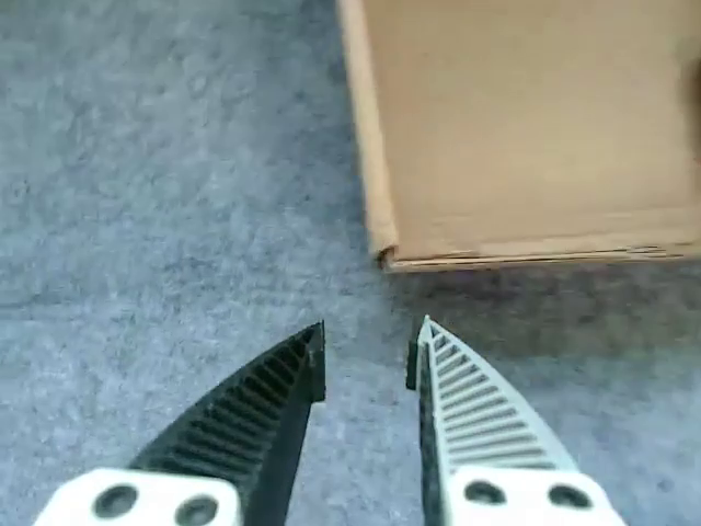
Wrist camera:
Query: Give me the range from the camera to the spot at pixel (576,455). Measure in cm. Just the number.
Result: 18.3
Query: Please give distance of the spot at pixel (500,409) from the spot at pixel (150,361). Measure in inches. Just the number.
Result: 5.6
